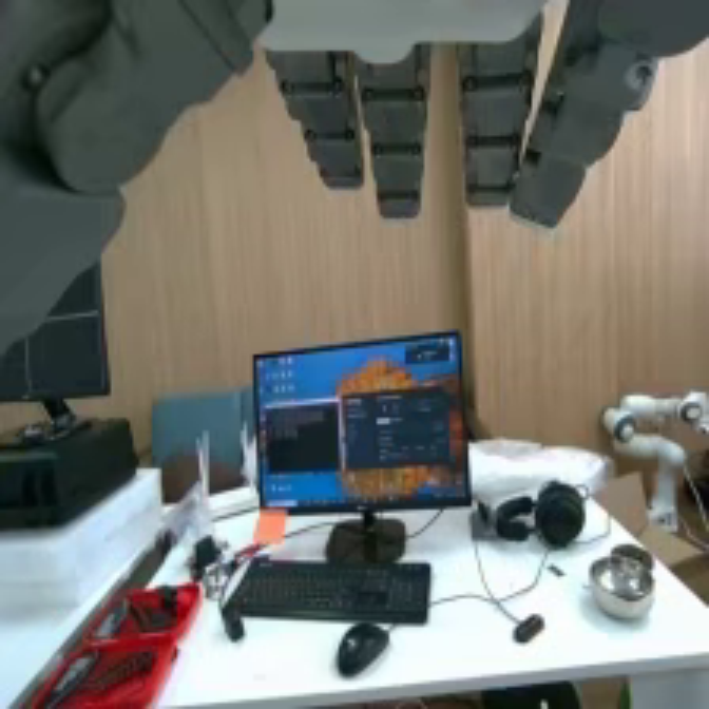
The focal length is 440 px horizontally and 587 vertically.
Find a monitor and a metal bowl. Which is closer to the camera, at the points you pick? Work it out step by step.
Monitor: at (368, 428), depth ≈ 110.8 cm
Metal bowl: at (621, 587), depth ≈ 80.6 cm
Comparison: 80.6 < 110.8
Closer to the camera: metal bowl
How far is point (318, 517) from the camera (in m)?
1.30
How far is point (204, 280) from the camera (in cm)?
281.5
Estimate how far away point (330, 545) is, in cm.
112.3
